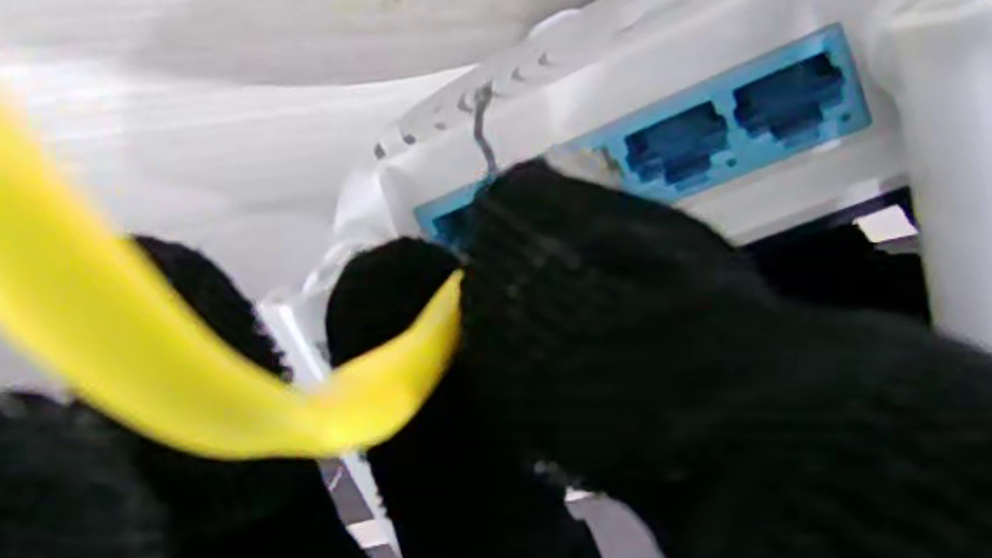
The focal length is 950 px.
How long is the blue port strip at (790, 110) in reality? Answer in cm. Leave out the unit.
3.0
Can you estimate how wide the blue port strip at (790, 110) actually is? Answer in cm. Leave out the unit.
1.3
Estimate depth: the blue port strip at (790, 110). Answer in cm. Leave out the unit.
11.4
